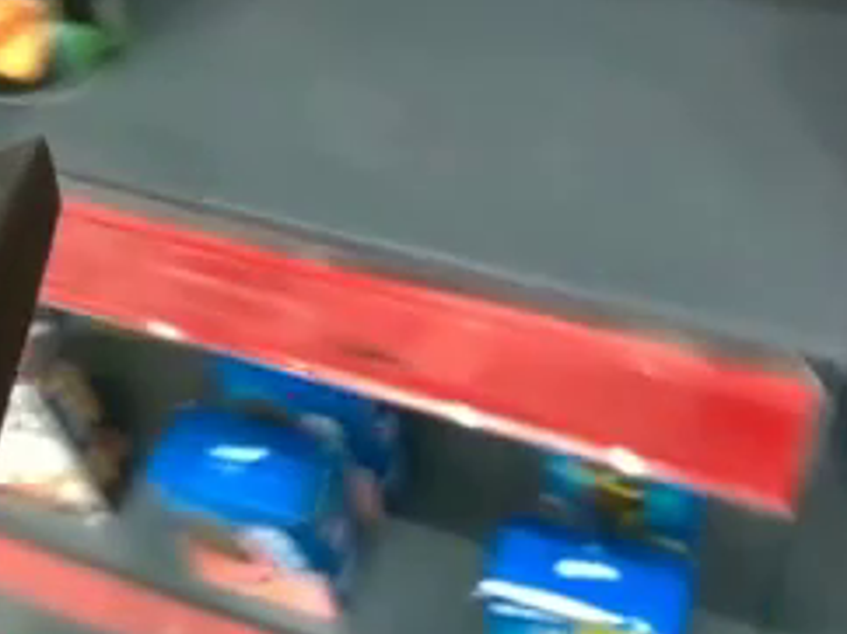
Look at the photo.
Is the dark blue cracker box at (243,478) closest to the left or right edge of the photo? Answer: left
Would panning the wrist camera slightly right bring the dark blue cracker box at (243,478) nearer the image centre? Answer: no
